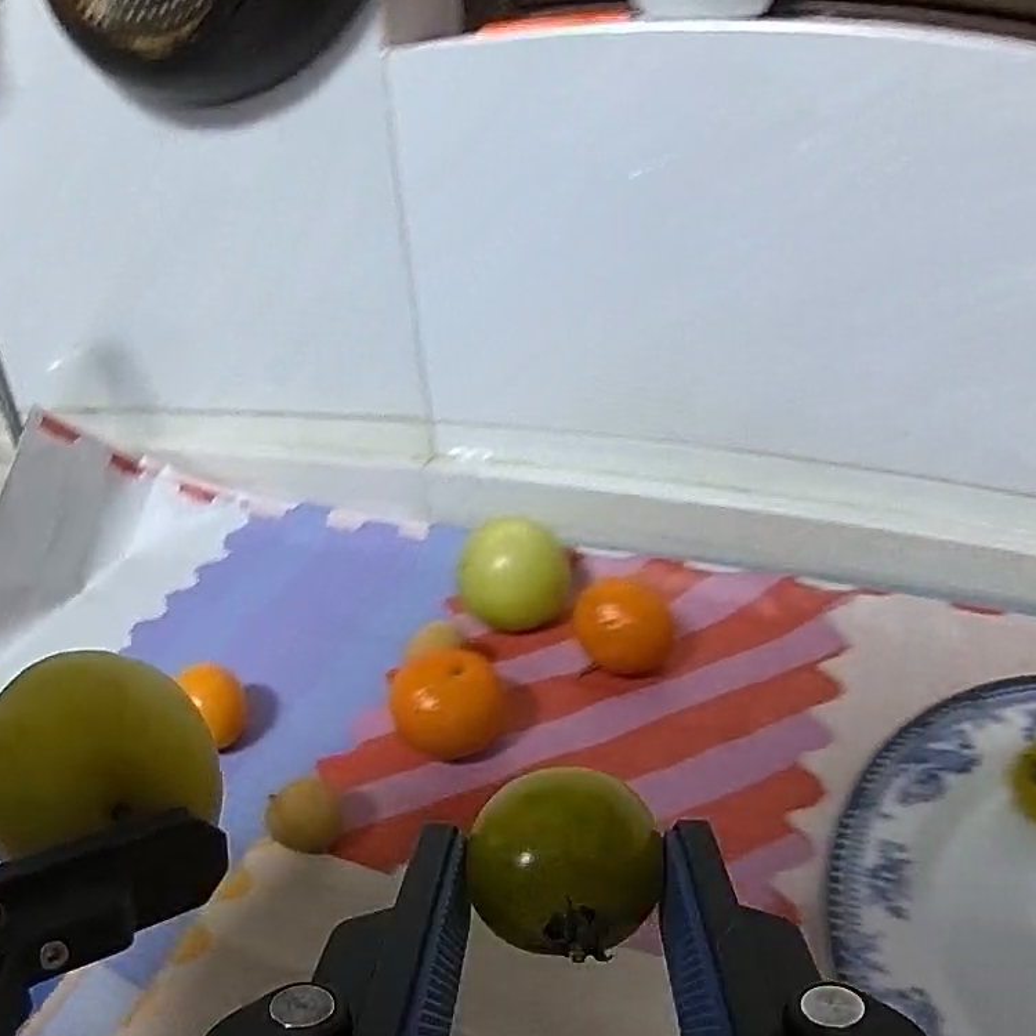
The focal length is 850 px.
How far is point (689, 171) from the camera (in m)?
0.30
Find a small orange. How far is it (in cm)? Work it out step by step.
Location: (623, 622)
Endpoints: (573, 627), (673, 627)
Apparent size = 673 − 573 = 100 px
Real size ≈ 3.8 cm
Depth = focal length × real size ÷ apparent size = 850 × 3.8 ÷ 100 = 32.3 cm
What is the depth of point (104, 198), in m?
0.39
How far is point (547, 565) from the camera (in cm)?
35.2
